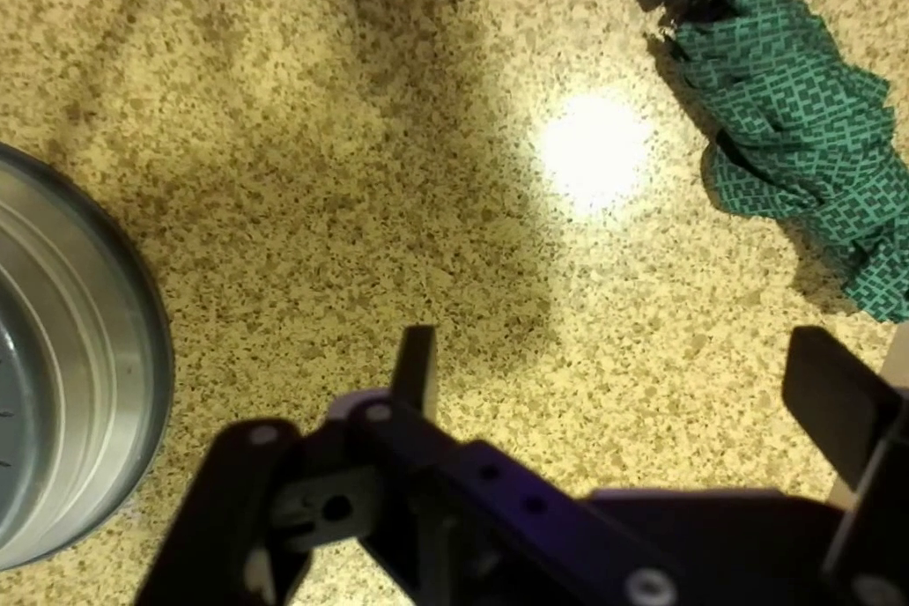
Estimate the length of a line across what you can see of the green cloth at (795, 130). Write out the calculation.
Actual size ≈ 18.5 cm
Edges: (734, 16), (899, 322)
Apparent size = √((899 - 734)² + (322 - 16)²) = 348 px
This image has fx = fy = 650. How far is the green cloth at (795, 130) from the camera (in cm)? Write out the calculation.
Distance from the camera = focal length · actual size / apparent size = 650 · 18.5 / 348 = 34.6 cm
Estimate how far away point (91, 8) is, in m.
0.35
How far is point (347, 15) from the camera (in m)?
0.35
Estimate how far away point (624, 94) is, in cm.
36.7
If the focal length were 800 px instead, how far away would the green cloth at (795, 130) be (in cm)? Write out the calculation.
Distance from the camera = focal length · actual size / apparent size = 800 · 18.5 / 348 = 42.5 cm
